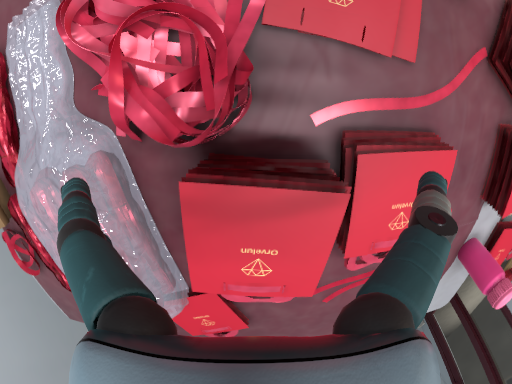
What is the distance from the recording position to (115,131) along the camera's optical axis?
0.873 ft

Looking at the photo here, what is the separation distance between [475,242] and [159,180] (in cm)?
63.4

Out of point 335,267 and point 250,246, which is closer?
point 250,246

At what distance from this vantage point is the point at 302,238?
0.743 feet

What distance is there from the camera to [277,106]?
0.258m

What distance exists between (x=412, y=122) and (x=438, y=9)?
0.553 feet

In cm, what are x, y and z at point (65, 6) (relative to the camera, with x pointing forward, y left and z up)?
(13.7, 19.9, 19.4)

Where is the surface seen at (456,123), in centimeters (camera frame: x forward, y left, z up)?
(25.8, -29.9, 10.2)

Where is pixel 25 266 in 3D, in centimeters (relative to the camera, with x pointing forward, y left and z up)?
(39.9, 60.9, -19.7)

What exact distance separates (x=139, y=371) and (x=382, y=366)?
37 millimetres

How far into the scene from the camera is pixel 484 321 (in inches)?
85.97

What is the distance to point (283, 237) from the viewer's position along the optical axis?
225 millimetres

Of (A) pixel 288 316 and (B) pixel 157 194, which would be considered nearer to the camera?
(B) pixel 157 194

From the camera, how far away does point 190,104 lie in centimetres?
20.8

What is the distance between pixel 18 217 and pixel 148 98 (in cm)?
40.8

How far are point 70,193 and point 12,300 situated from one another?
3.990 ft

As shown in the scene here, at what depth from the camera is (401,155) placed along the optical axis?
0.753ft

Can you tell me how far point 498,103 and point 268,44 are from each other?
15.56 inches

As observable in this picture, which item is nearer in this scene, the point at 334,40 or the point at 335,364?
the point at 335,364

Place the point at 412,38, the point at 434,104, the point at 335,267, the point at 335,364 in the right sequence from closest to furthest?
1. the point at 335,364
2. the point at 412,38
3. the point at 434,104
4. the point at 335,267

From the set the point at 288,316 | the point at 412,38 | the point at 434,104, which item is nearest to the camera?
the point at 412,38

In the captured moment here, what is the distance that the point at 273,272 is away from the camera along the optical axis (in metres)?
0.251

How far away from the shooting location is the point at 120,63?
173 millimetres
